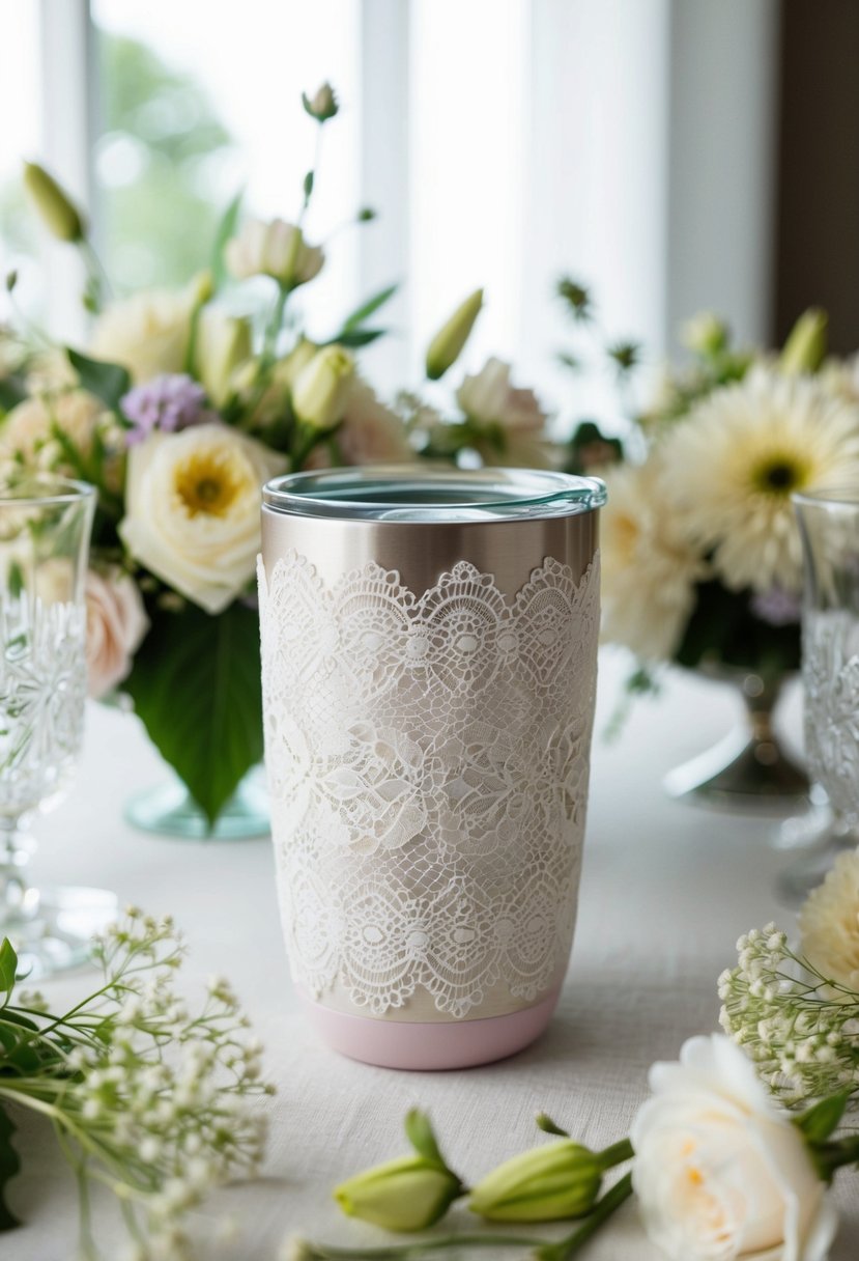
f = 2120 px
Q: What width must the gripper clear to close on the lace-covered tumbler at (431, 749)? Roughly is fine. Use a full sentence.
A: A gripper closing on the lace-covered tumbler at (431, 749) needs an opening of about 0.09 m.
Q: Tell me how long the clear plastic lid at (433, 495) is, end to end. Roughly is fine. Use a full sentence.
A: At full length, the clear plastic lid at (433, 495) measures close to 0.10 m.
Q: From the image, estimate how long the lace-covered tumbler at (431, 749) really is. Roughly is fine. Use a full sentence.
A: At its longest, the lace-covered tumbler at (431, 749) measures roughly 0.17 m.
